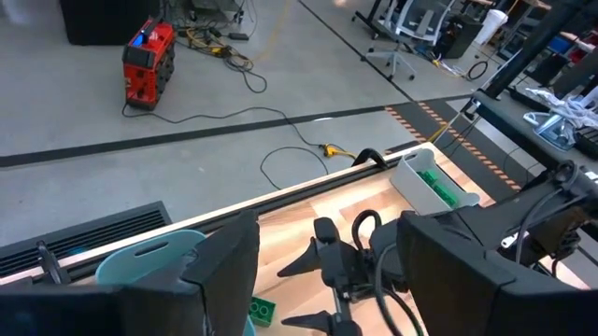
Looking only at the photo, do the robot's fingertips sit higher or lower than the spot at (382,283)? Higher
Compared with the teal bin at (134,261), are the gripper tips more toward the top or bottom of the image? Top
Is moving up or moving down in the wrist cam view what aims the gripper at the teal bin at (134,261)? Down
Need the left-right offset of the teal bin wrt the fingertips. Left 24.6 centimetres
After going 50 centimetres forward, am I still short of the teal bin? No
